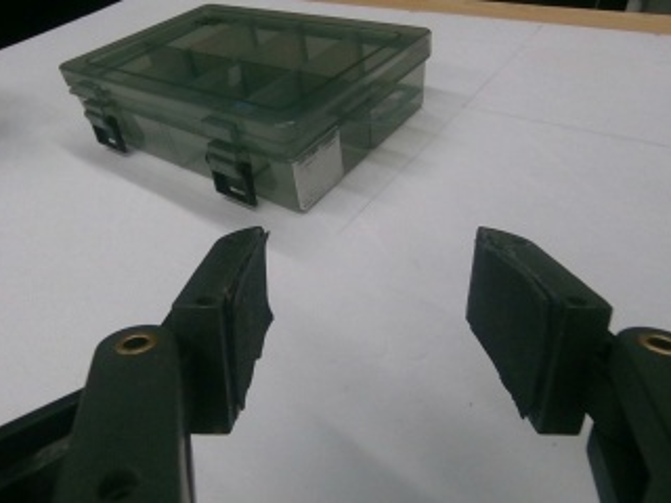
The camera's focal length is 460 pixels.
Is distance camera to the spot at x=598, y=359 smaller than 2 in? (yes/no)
No.
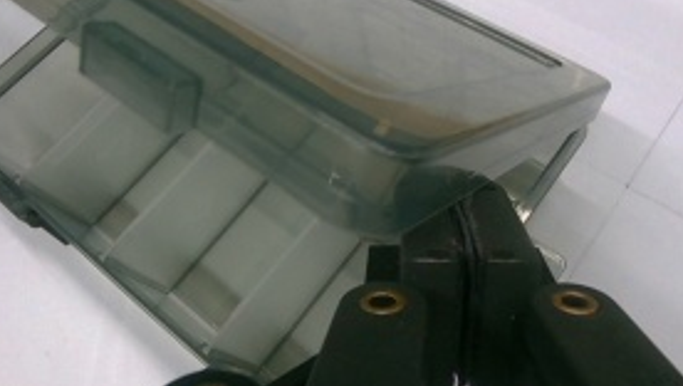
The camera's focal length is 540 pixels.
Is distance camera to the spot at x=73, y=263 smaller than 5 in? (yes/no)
No.
